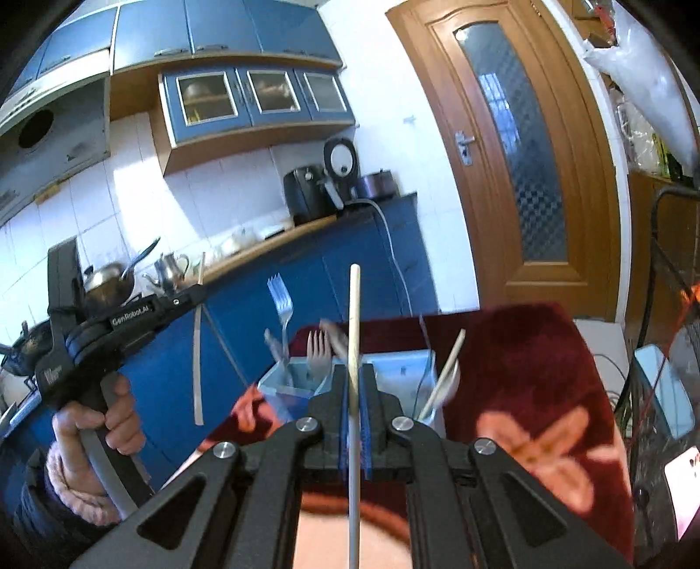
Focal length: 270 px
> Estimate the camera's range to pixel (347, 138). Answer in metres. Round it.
1.46 m
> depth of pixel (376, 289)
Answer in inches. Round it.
48 in
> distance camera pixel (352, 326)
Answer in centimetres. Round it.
13 cm
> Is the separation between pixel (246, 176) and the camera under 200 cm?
yep
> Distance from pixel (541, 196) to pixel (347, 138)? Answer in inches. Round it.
47 in
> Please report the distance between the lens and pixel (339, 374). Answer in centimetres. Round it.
11 cm
